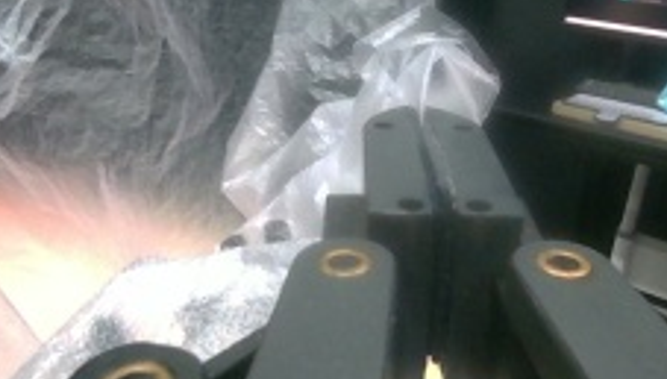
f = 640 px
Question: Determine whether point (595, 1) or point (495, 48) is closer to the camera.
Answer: point (595, 1)

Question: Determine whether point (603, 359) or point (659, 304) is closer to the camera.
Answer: point (603, 359)

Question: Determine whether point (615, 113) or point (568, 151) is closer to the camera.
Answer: point (615, 113)

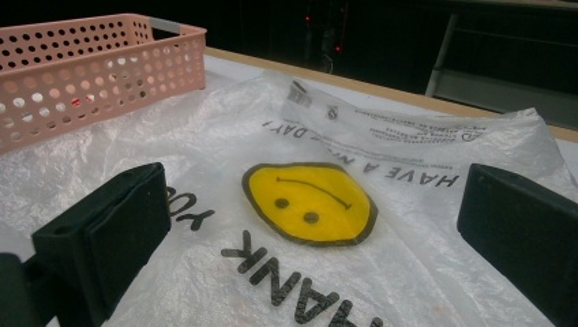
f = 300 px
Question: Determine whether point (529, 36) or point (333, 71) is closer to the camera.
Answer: point (529, 36)

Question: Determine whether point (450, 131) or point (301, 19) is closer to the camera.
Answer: point (450, 131)

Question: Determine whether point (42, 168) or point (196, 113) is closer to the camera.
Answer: point (42, 168)

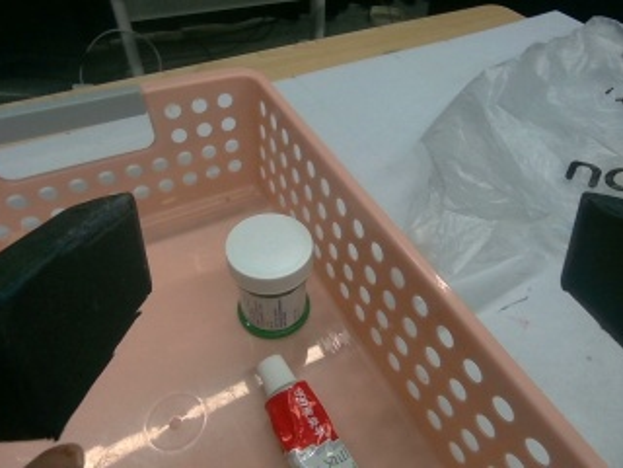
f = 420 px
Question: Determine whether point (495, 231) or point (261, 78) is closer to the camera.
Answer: point (261, 78)

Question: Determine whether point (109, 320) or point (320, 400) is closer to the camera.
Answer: point (109, 320)

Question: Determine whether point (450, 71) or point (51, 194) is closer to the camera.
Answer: point (51, 194)

